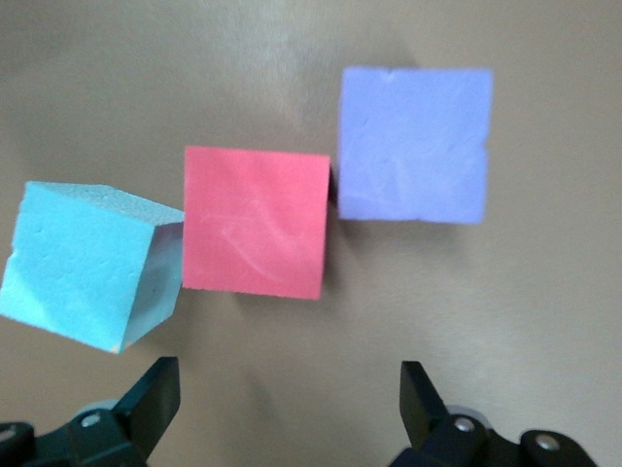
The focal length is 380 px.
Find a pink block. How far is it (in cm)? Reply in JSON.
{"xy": [256, 203], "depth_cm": 15.4}
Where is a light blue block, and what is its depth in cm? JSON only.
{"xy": [93, 269], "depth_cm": 16.1}
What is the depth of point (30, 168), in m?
0.22
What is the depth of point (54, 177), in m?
0.22
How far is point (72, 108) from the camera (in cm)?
21.2
